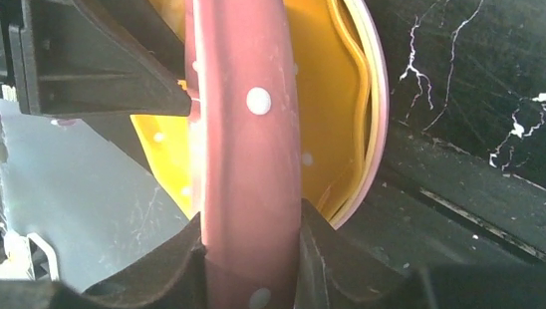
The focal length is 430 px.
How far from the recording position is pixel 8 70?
0.680 ft

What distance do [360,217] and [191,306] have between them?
0.648 ft

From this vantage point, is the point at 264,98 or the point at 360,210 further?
the point at 360,210

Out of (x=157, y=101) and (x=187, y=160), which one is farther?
(x=187, y=160)

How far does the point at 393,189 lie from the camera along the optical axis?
0.245 metres

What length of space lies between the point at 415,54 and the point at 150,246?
348 millimetres

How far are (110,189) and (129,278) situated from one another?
442mm

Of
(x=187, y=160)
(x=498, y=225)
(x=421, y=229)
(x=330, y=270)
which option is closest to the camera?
(x=330, y=270)

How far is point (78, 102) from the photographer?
0.228 metres

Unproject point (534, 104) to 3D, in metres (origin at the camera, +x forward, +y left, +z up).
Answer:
(0.186, -0.112, 0.022)

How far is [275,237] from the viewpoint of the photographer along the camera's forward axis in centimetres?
11.1

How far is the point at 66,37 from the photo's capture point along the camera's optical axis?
0.205 m

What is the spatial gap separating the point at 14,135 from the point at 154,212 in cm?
40.8

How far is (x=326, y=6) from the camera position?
0.201 meters

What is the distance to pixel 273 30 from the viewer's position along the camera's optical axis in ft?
0.359

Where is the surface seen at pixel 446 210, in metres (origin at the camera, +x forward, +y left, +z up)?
(0.227, -0.091, -0.029)

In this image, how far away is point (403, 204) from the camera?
9.58 inches

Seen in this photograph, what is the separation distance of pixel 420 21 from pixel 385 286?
17.1cm

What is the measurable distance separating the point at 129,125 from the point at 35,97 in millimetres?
216

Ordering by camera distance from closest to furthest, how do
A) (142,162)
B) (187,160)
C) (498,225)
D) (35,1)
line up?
(35,1)
(498,225)
(187,160)
(142,162)

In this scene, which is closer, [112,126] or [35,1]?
[35,1]

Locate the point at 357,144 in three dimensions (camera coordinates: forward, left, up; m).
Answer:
(0.207, -0.040, 0.005)

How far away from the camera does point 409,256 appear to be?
24.8cm
